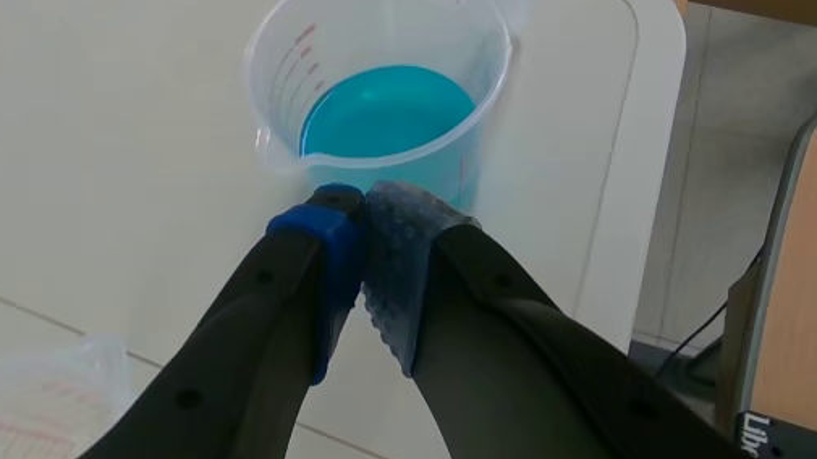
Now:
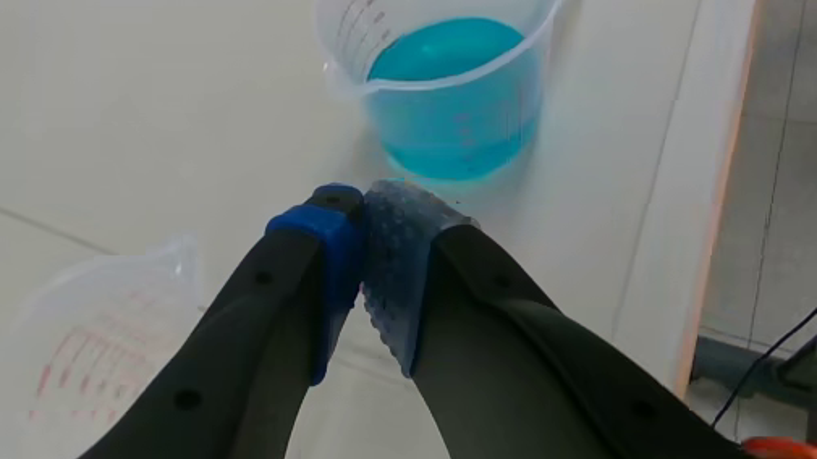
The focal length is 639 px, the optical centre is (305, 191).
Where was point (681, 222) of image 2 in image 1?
[618, 287]
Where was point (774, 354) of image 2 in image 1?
[682, 352]
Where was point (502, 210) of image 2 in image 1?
hidden
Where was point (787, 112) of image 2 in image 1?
[694, 120]
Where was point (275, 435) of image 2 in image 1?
on the gripper
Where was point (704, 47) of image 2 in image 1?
[638, 103]
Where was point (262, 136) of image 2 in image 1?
[191, 181]
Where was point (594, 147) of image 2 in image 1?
[533, 205]
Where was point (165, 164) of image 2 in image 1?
[86, 209]
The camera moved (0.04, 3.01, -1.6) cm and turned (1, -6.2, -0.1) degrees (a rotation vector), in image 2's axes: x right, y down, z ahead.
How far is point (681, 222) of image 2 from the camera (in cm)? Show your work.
In image 1: (618, 287)
Lens distortion: small
Corrected for the turn = (618, 287) rotated by (-1, 6.2, 0.1) degrees = (710, 305)
Parallax in y = 305 - 222 = 83 px
Pixels from centre = 305 - 191 = 114 px
Depth = (focal length × move down - pixels from centre × move ahead) / parallax = (639 × 3.01 - 114 × (-1.6)) / 83 = (1923.39 - (-182.4)) / 83 = 2105.79 / 83 = 25.4 cm
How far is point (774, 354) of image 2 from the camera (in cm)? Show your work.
In image 1: (682, 352)
Lens distortion: small
Corrected for the turn = (682, 352) rotated by (-1, 6.2, 0.1) degrees = (784, 377)
Parallax in y = 377 - 354 = 23 px
Pixels from centre = 377 - 191 = 186 px
Depth = (focal length × move down - pixels from centre × move ahead) / parallax = (639 × 3.01 - 186 × (-1.6)) / 23 = (1923.39 - (-297.6)) / 23 = 2220.99 / 23 = 96.6 cm
